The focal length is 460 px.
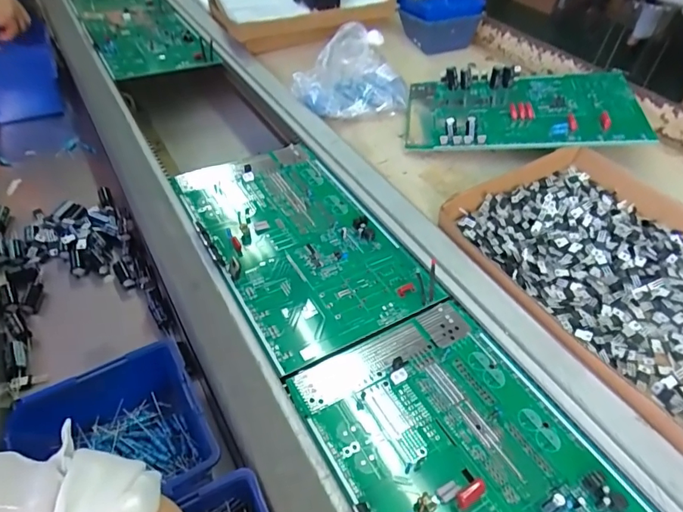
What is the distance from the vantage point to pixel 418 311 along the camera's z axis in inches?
17.41

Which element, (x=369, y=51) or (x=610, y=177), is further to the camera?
(x=369, y=51)

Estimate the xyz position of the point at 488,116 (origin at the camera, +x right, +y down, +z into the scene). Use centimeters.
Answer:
(21.1, -20.1, 65.6)

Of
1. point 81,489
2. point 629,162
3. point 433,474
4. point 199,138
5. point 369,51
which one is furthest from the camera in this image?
point 199,138

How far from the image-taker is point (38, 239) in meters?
0.546

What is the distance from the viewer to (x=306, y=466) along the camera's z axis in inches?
12.62

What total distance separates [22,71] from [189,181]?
454 mm

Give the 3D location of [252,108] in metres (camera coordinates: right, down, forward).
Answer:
(-0.161, -0.270, 0.830)

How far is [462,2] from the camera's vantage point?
811 mm

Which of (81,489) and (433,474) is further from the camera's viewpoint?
(433,474)

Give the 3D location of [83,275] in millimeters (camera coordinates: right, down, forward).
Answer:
(-294, 23, 518)

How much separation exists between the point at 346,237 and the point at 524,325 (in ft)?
0.662

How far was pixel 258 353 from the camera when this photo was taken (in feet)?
1.276

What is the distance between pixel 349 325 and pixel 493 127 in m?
0.390

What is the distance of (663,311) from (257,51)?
0.846 meters

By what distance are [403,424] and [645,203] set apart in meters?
0.415

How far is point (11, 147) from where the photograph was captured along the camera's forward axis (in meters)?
0.737

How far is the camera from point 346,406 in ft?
1.207

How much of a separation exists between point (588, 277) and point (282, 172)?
0.379 metres

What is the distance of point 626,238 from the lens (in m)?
0.482

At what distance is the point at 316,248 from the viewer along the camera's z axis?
496mm

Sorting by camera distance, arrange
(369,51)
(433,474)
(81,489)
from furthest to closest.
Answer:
(369,51)
(433,474)
(81,489)

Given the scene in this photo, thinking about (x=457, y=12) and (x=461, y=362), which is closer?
(x=461, y=362)
